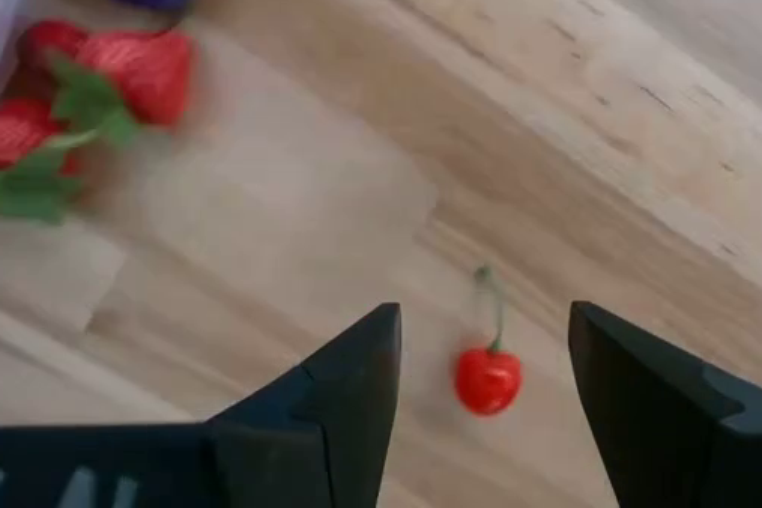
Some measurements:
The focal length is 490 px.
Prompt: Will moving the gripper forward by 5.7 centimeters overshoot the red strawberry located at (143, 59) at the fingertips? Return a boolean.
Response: False

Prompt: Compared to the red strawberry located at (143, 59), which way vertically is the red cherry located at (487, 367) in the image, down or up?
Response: down

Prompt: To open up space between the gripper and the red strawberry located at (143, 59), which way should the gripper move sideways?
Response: right

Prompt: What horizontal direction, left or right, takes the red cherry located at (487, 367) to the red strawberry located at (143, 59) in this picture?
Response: left

